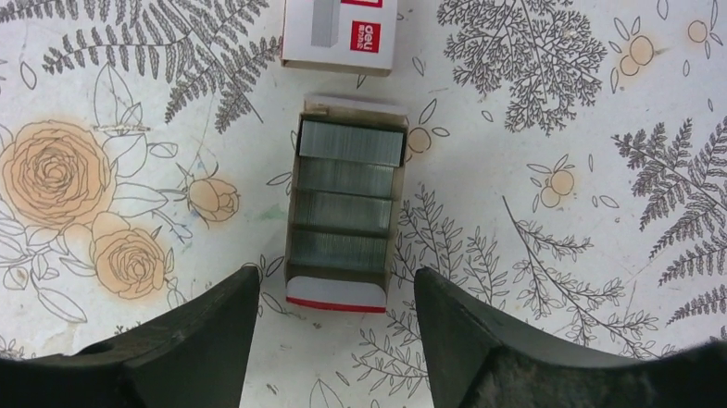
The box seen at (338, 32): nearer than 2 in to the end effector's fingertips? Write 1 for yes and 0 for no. 0
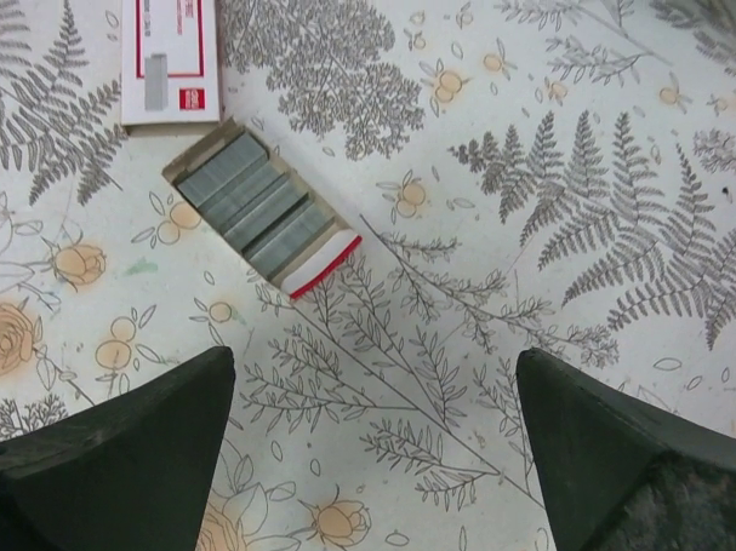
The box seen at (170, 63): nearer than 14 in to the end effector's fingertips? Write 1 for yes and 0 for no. 1
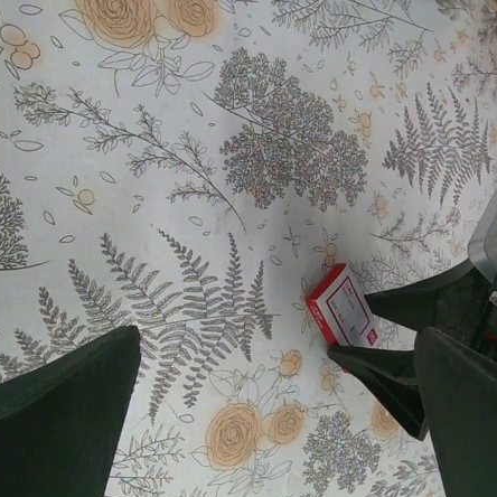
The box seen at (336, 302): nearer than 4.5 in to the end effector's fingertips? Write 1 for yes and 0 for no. 0
